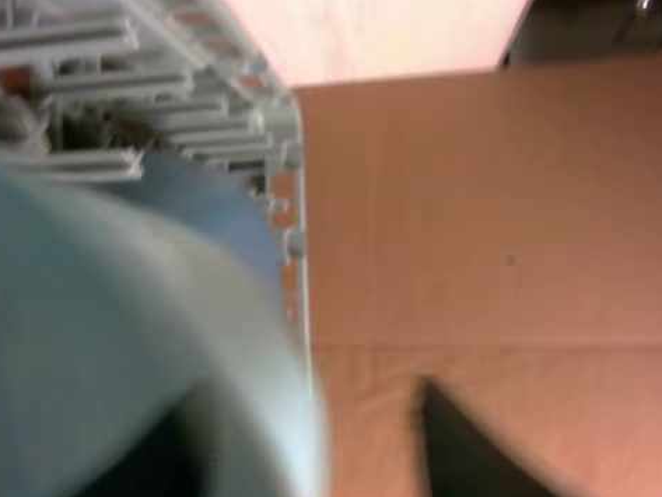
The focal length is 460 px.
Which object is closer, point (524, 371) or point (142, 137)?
point (142, 137)

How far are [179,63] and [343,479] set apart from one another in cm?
61.3

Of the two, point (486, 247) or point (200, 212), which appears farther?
point (486, 247)

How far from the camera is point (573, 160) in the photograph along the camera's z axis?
0.661 m

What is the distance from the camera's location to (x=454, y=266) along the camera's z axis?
2.222 ft

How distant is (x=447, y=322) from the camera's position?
2.209 ft

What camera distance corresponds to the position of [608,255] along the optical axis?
2.118 feet

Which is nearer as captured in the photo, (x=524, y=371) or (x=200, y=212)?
(x=200, y=212)

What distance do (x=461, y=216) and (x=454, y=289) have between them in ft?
0.355

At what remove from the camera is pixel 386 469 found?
67.2cm

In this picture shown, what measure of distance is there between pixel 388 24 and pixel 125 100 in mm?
384

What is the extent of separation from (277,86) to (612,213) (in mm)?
520

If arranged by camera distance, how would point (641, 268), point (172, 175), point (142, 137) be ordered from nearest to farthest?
point (172, 175), point (142, 137), point (641, 268)

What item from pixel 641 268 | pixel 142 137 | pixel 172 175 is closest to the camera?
pixel 172 175

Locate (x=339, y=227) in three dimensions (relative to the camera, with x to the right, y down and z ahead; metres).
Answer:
(0.012, -0.033, 0.708)

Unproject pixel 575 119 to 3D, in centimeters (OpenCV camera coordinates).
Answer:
(35.4, -18.6, 66.4)

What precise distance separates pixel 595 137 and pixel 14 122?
2.302ft

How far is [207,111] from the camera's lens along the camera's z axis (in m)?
0.290

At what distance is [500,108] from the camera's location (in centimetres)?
68.2

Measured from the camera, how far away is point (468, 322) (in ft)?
2.194

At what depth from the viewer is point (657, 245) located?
2.090 ft

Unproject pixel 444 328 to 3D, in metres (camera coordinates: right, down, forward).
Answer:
(0.166, 0.117, 0.674)

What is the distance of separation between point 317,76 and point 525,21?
0.312 meters
